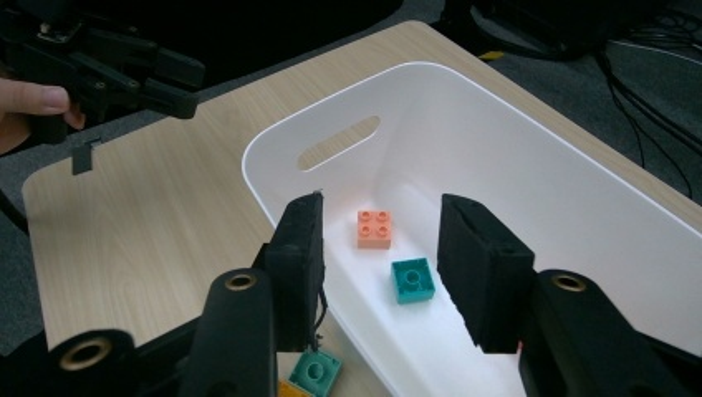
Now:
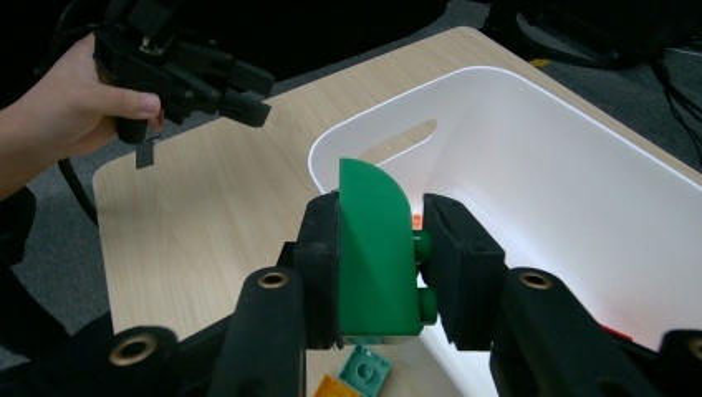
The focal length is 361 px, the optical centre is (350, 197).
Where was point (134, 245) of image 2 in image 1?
[72, 257]
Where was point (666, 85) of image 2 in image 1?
[608, 75]
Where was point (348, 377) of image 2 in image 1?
[298, 379]
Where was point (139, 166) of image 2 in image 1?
[76, 172]
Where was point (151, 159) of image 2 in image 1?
[89, 164]
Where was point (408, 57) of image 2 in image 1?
[358, 51]
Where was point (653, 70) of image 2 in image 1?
[596, 61]
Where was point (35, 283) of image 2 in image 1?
out of view
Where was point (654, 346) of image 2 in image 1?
hidden
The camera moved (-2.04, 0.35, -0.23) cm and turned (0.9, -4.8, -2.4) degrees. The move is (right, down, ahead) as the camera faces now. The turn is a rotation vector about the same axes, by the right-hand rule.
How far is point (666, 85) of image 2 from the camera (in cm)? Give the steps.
Match in image 1: (608, 75)
Lens distortion: small
With the camera's turn undone = (608, 75) rotated by (-0.9, 4.8, 2.4) degrees = (660, 85)
Disparity in x = 660 - 666 = -6 px, too small to triangulate
Estimated depth ≈ 137.7 cm
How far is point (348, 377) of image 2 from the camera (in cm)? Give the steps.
Match in image 1: (298, 379)
Lens distortion: small
With the camera's turn undone = (298, 379) rotated by (-0.9, 4.8, 2.4) degrees = (321, 383)
Disparity in x = 321 - 348 = -27 px
Pixels from centre = 321 - 350 = -29 px
Depth = (focal length × move right - pixels from centre × move ahead) / disparity = (361 × (-2.04) - (-29) × (-0.23)) / (-27) = (-736.44 - 6.67) / (-27) = -743.11 / (-27) = 27.5 cm
